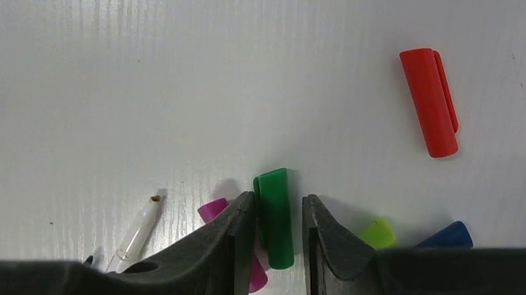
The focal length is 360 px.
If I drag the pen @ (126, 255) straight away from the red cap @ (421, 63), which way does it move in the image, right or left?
left
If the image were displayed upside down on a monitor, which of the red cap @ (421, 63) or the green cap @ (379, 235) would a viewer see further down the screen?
the red cap
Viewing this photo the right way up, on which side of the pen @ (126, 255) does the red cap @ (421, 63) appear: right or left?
right
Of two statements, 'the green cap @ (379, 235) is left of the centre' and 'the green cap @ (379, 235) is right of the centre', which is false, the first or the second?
the first
